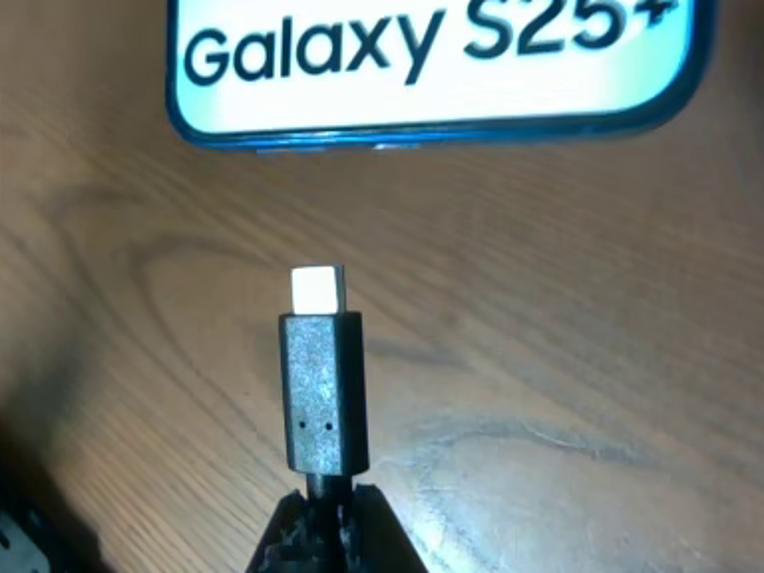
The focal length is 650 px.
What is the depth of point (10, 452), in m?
0.426
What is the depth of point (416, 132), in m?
0.078
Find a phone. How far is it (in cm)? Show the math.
Pixel: (375, 50)
Edge pixels: (168, 51), (707, 51)
Span in the image = 707 − 168 = 539 px
Physical span ≈ 6.8 cm
Depth = focal length × physical span ÷ span in the image = 650 × 6.8 ÷ 539 = 8.2 cm
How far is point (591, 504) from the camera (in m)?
0.249
